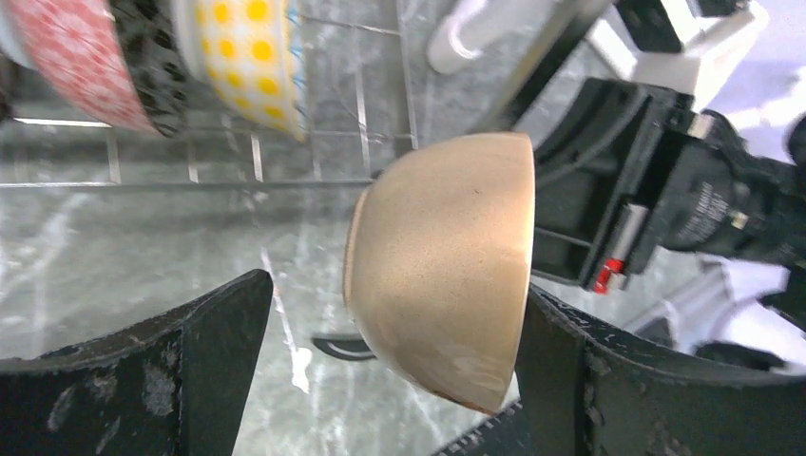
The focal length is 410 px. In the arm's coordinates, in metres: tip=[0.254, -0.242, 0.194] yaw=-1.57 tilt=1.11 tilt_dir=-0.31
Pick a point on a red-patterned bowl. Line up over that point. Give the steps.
Red-patterned bowl: pixel (66, 26)
Going straight down, the gripper lands at: (385, 278)
Gap right in the picture ≈ -0.109 m
Gap up in the picture ≈ 0.092 m
Picture right, in the arm's axes = (cos(yaw), sin(yaw)) = (cos(-1.57), sin(-1.57)) = (0.001, -1.000)
Picture up, in the arm's axes = (-sin(yaw), cos(yaw)) = (1.000, 0.001)
Move = gap right · picture right + gap up · picture up = -0.109 · (0.001, -1.000) + 0.092 · (1.000, 0.001) = (0.092, 0.109) m
Target = tip + move = (0.254, -0.242) + (0.092, 0.109) = (0.346, -0.133) m
Distance to move = √(0.092² + 0.109²) = 0.143 m
Already lined up (within 0.02 m)? 0.143 ≥ 0.02, so no
